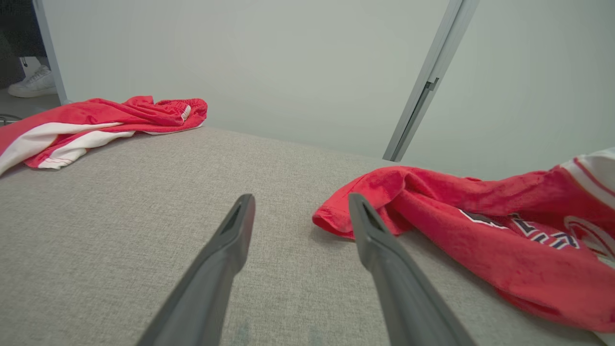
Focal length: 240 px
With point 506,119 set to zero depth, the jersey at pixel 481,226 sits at -47.1 centimetres.
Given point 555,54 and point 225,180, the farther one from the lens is point 555,54.
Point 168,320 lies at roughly 5.4 centimetres from the camera.
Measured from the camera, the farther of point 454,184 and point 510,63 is point 510,63.
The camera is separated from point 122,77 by 62.0 centimetres.
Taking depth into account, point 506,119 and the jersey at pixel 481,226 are 67.8 centimetres apart.
